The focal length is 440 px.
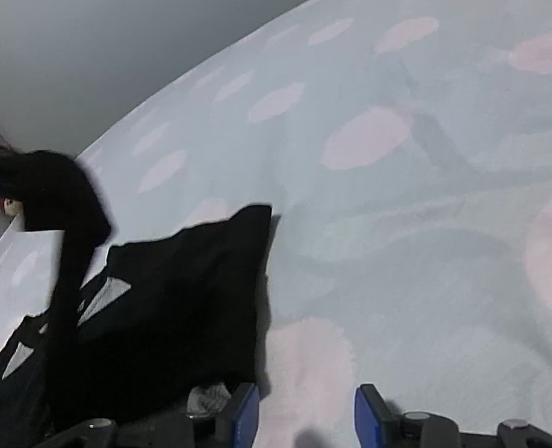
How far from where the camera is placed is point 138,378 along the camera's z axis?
224 millimetres

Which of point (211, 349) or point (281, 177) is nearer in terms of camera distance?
point (211, 349)

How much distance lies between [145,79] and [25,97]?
0.547 meters

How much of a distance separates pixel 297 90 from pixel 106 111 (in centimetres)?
139.3

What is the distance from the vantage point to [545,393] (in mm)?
113

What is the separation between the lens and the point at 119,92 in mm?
1559

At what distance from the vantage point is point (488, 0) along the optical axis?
0.359 m

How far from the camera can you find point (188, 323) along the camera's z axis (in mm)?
236

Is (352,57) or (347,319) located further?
(352,57)

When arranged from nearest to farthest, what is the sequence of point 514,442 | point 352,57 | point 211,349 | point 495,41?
point 514,442 → point 211,349 → point 495,41 → point 352,57

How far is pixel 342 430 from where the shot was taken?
0.487 feet

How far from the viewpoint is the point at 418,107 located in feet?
0.927

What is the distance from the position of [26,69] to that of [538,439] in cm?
189.7

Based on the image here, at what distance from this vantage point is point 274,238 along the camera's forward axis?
26.6cm

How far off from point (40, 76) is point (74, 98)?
0.179 metres

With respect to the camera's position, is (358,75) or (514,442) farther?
(358,75)

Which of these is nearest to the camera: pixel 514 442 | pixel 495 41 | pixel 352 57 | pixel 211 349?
pixel 514 442

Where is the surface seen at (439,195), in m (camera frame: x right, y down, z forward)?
(0.082, -0.016, 0.211)

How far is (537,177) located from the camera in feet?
0.592

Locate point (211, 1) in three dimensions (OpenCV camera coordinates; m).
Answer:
(-0.224, -0.760, 1.351)

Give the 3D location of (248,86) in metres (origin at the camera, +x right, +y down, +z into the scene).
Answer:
(-0.035, -0.173, 0.537)

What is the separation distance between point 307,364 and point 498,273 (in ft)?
0.294

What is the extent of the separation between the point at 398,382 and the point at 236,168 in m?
0.255
